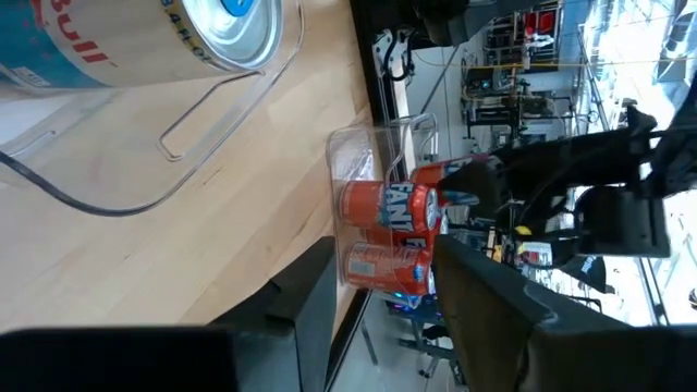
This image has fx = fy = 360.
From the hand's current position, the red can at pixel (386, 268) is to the right.
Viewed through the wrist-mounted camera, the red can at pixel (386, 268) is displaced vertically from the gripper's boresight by 8 inches down.
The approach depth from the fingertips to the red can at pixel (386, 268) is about 12 inches.
